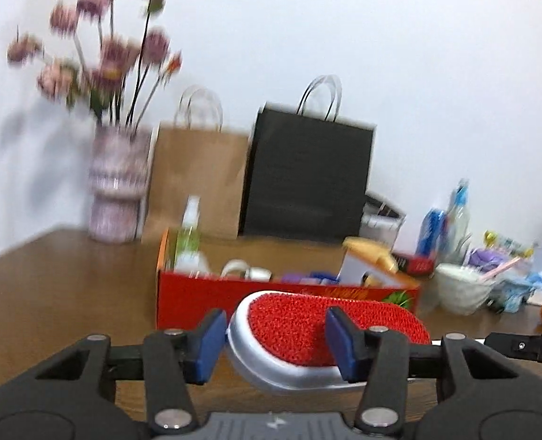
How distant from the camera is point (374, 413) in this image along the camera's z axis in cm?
6.0

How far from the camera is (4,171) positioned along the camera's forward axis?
71.8cm

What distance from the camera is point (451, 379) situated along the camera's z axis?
2.84 inches

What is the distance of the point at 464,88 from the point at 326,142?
53.1 centimetres

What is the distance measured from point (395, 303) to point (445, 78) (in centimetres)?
76.7

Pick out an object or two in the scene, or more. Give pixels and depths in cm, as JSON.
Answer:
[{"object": "lint brush", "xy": [303, 319], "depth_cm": 14.9}, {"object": "wooden table", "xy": [20, 292], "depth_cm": 35.9}, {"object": "black paper bag", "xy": [307, 178], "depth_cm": 73.7}, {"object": "brown paper bag", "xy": [199, 178], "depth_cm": 74.4}, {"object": "flower vase", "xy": [117, 193], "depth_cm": 66.4}, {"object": "red cardboard box", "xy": [204, 297], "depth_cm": 35.4}]

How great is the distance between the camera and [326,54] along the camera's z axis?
31.92 inches

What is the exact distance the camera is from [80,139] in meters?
0.747

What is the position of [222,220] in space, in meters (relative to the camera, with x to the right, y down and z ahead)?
(-0.103, 0.000, 0.743)

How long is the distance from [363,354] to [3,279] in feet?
1.588

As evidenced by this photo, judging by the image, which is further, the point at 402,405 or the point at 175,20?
the point at 175,20

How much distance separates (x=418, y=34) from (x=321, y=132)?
1.544 ft

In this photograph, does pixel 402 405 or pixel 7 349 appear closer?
pixel 402 405

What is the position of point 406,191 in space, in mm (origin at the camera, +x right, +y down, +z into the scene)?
(363, -79, 900)

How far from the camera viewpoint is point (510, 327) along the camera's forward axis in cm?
50.3

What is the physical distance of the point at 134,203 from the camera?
714mm

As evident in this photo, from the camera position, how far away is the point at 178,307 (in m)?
0.350

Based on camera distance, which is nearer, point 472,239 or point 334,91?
point 334,91
